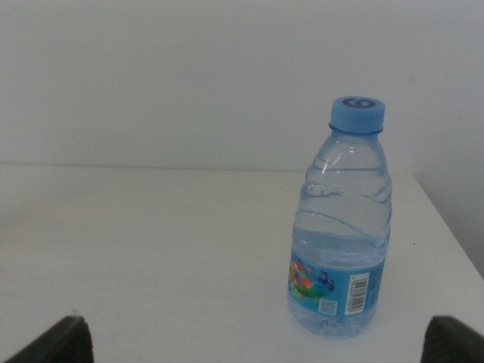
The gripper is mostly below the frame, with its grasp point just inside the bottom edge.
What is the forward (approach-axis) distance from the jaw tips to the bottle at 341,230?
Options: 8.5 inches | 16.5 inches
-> 8.5 inches
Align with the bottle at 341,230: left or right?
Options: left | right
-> right
